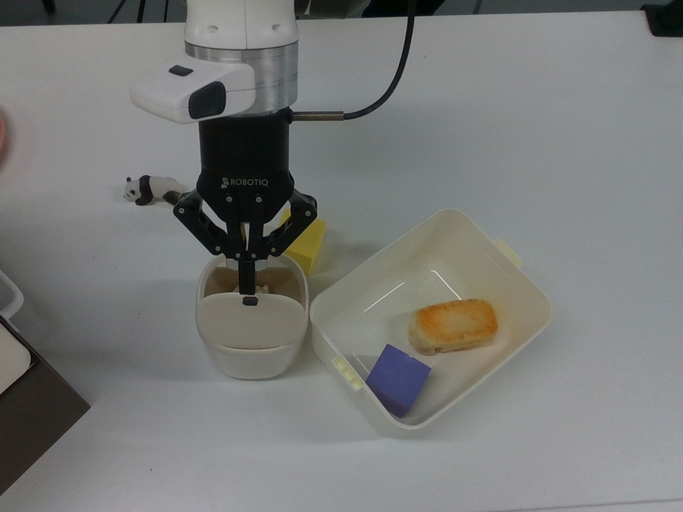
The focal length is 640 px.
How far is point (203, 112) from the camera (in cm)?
45.8
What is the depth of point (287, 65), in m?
0.482
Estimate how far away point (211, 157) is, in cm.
51.5
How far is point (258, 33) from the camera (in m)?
0.457
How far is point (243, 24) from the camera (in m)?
0.454
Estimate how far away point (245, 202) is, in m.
0.552
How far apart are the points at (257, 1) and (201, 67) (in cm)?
6.0
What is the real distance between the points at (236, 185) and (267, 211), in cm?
3.5
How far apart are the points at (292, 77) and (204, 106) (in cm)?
7.9
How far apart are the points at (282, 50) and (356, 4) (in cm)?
12.1
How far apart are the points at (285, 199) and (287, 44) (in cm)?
13.2
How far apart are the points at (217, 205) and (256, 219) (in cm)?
3.6
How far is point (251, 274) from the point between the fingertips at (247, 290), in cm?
2.7
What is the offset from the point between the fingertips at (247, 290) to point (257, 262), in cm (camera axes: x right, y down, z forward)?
1.0, -2.6, -2.3
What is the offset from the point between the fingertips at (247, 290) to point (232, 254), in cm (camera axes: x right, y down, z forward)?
-1.2, -3.4, -3.2
